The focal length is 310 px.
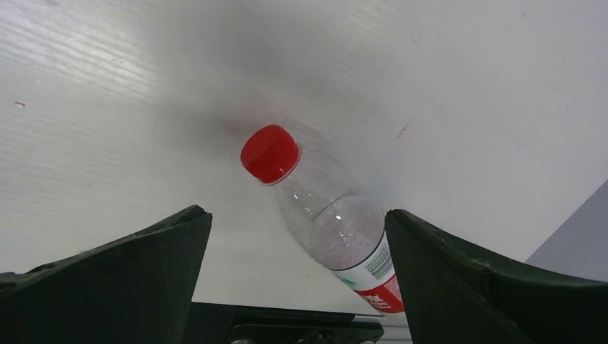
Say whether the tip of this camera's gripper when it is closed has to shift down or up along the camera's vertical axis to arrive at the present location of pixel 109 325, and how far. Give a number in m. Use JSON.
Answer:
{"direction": "down", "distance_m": 0.017}

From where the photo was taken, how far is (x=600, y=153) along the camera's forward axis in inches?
13.13

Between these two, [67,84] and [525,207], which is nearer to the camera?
[67,84]

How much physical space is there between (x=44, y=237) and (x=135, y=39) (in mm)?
152

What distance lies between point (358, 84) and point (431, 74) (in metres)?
0.057

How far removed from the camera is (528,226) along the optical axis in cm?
37.4

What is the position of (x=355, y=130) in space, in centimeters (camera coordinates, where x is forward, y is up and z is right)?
(22.9, 2.9, 4.0)

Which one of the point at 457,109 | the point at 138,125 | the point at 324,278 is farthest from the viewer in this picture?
the point at 324,278

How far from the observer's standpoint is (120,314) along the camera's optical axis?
75 millimetres

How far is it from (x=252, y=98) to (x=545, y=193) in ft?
1.146

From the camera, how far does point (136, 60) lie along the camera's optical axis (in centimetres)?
16.7

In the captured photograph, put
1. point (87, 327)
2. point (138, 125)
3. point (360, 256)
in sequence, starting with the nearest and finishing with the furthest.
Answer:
1. point (87, 327)
2. point (138, 125)
3. point (360, 256)

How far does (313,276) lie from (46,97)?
25.2 cm

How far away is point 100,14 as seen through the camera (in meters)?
0.152

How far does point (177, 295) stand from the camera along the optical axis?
108 mm

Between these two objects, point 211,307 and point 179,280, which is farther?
point 211,307

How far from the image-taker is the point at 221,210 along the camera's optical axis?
0.771 ft

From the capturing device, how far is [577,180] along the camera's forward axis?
34.8 centimetres

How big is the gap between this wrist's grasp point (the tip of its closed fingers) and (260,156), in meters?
0.038

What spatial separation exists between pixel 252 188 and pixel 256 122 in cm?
5.4

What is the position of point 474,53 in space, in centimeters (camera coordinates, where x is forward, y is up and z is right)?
(22.1, 8.4, 12.4)

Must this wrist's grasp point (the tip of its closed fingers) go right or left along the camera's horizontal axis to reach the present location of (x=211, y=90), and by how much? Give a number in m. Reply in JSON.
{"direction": "left", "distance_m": 0.052}

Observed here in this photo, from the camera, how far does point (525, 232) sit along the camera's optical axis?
37.9cm

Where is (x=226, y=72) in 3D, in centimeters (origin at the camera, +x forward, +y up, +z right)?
(18.3, 5.8, -4.5)

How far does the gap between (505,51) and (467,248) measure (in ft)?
0.675

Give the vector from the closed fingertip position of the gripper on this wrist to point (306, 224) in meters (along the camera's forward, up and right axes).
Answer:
(0.118, -0.028, 0.007)

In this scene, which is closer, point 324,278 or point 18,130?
point 18,130
